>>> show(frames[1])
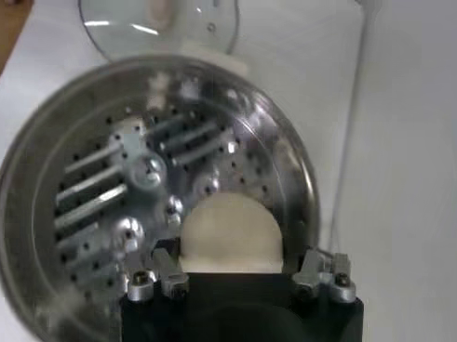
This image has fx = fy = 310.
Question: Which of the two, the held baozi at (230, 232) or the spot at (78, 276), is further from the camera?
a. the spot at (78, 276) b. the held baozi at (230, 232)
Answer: a. the spot at (78, 276)

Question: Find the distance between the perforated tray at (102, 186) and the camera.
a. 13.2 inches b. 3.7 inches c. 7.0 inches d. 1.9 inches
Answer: a. 13.2 inches

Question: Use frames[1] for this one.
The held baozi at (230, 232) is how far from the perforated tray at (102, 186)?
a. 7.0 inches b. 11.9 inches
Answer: a. 7.0 inches

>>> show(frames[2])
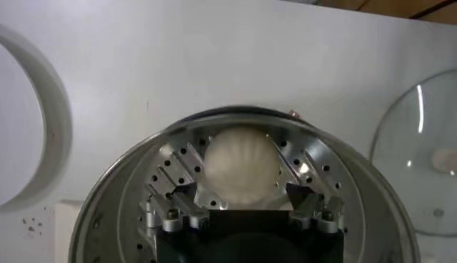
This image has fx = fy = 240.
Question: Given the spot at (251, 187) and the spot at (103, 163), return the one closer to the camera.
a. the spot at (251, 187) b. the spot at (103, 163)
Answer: a. the spot at (251, 187)

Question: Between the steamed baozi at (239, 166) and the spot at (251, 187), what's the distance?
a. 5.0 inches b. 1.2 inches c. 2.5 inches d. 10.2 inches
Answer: b. 1.2 inches

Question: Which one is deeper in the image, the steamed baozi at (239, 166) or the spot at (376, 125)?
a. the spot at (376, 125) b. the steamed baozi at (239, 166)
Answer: a. the spot at (376, 125)

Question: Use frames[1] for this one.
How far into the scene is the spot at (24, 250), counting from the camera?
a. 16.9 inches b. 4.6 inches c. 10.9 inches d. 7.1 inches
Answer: c. 10.9 inches

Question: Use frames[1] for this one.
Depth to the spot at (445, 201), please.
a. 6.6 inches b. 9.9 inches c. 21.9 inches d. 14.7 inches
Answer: d. 14.7 inches

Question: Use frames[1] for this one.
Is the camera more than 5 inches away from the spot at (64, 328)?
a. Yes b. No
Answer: a. Yes

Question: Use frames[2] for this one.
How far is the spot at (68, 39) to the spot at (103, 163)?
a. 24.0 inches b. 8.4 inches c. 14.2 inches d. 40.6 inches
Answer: b. 8.4 inches

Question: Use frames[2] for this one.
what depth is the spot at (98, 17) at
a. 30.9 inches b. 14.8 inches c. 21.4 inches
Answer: b. 14.8 inches

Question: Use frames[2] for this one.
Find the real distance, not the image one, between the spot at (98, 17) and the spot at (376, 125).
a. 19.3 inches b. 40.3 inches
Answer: a. 19.3 inches

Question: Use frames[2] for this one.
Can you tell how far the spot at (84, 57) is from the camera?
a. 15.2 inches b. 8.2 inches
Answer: a. 15.2 inches

